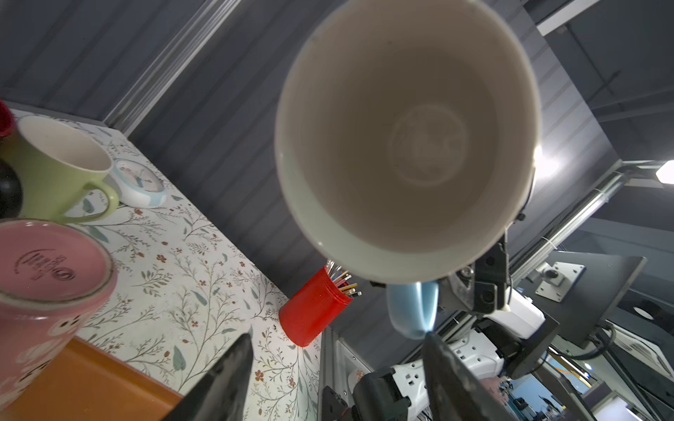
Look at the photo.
TCP correction for the orange tray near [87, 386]:
left by 24 cm and down by 15 cm
the pink mug left/right from fingers:
left by 20 cm
the pink mug along-axis distance ahead of gripper:
8 cm
